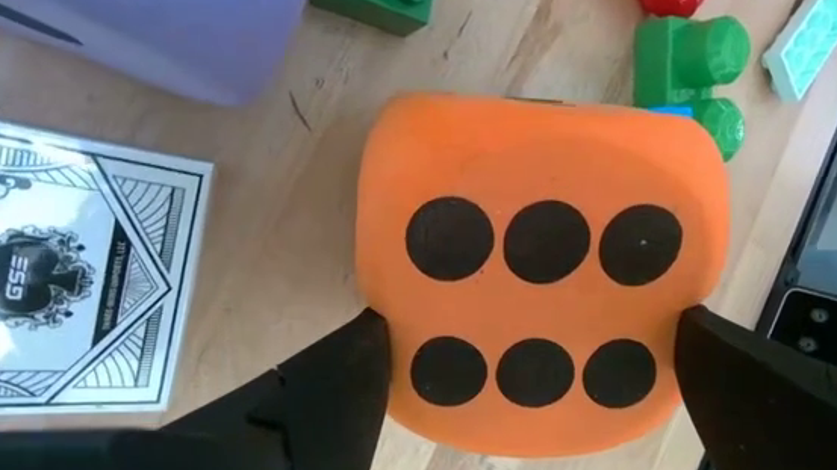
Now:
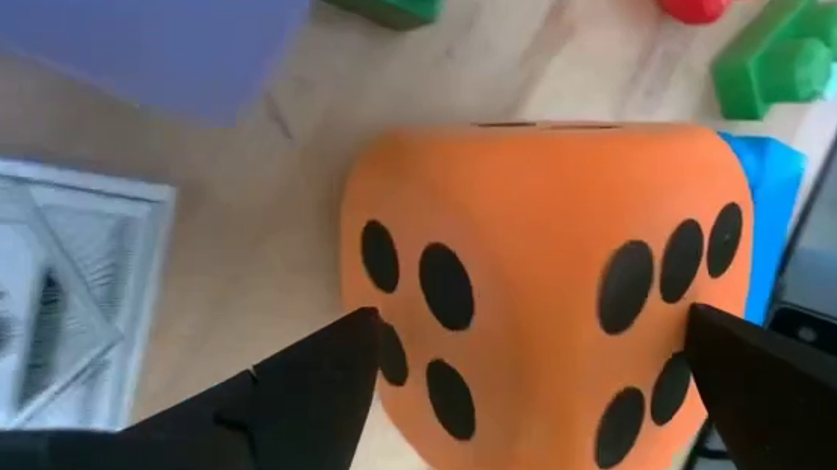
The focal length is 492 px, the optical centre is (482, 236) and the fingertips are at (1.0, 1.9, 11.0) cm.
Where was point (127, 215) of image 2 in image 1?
[175, 185]
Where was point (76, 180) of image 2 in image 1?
[137, 156]
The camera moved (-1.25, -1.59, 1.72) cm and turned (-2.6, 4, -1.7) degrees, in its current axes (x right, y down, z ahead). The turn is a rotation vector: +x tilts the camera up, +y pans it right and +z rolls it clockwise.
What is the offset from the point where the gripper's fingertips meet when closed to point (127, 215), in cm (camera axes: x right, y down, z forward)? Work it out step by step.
Same point in image 1: (175, 185)
Lens distortion: small
Corrected for the turn = (175, 185) rotated by (2.6, -4, 1.7) degrees = (125, 149)
Shift in y = 149 - 215 = -66 px
Pixels from centre = 149 - 236 = -87 px
Depth = (focal length * move down - pixels from centre * move ahead) / shift = (492 * (-1.59) - (-87) * 1.72) / (-66) = (-782.28 - (-149.64)) / (-66) = -632.64 / (-66) = 9.6 cm
Right of the camera = (x - centre x) * depth / focal length = (127 - 482) * 9.6 / 492 = -6.9 cm
Down from the camera = (y - centre y) * depth / focal length = (215 - 236) * 9.6 / 492 = -0.4 cm
Offset = (right, down, depth) - fingertips = (-6.9, -0.4, 9.6) - (1.0, 1.9, 11.0) = (-7.9, -2.3, -1.4) cm
If I closed now, would that point be between the fingertips? no
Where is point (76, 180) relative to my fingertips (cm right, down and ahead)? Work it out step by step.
Same point in image 1: (137, 156)
Lens distortion: small
Corrected for the turn = (137, 156) rotated by (2.6, -4, 1.7) degrees = (83, 116)
Shift in y = 116 - 180 = -64 px
Pixels from centre = 116 - 236 = -120 px
Depth = (focal length * move down - pixels from centre * move ahead) / shift = (492 * (-1.59) - (-120) * 1.72) / (-64) = (-782.28 - (-206.4)) / (-64) = -575.88 / (-64) = 9.0 cm
Right of the camera = (x - centre x) * depth / focal length = (76 - 482) * 9.0 / 492 = -7.4 cm
Down from the camera = (y - centre y) * depth / focal length = (180 - 236) * 9.0 / 492 = -1.0 cm
Offset = (right, down, depth) - fingertips = (-7.4, -1.0, 9.0) - (1.0, 1.9, 11.0) = (-8.4, -2.9, -2.0) cm
If I closed now, would that point be between the fingertips? no
